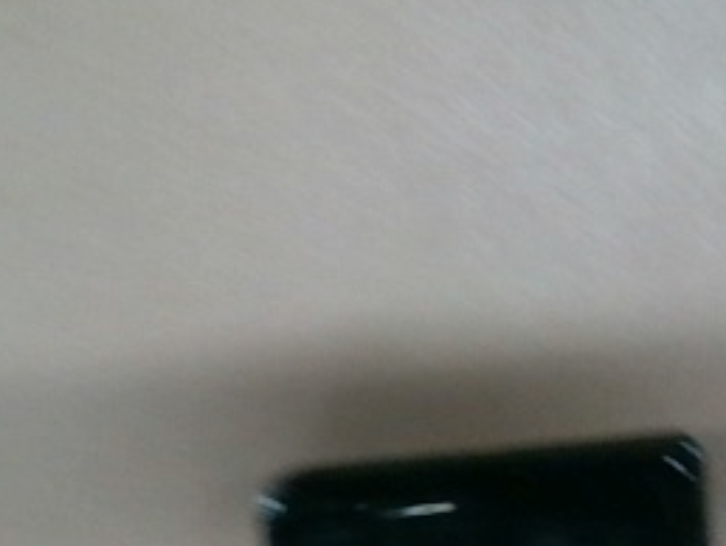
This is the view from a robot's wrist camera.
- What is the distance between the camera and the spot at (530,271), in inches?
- 6.8 inches, roughly.
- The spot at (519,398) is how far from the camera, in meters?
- It's roughly 0.174 meters from the lens.
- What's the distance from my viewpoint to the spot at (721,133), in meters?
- That's 0.168 meters.
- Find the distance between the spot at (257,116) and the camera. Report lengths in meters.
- Maybe 0.181 meters.
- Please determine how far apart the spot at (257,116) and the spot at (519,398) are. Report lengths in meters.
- It comes to 0.062 meters.
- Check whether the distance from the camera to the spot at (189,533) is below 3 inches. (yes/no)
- no
